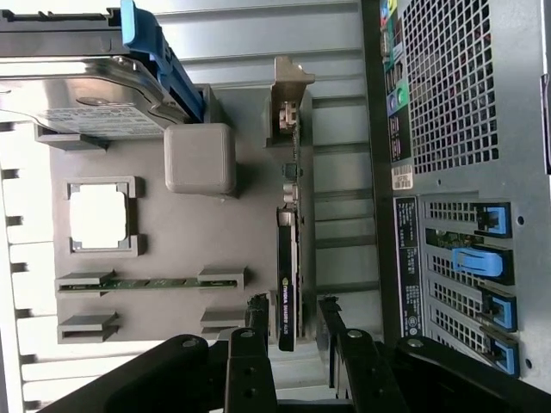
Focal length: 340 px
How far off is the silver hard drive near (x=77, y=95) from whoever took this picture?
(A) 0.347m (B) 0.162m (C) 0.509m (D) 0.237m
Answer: (B) 0.162m
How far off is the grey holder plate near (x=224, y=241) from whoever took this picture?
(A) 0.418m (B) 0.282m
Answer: (B) 0.282m
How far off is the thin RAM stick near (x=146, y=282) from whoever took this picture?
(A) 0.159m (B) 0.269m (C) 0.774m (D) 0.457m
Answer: (B) 0.269m
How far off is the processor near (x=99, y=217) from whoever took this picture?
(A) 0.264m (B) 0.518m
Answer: (A) 0.264m
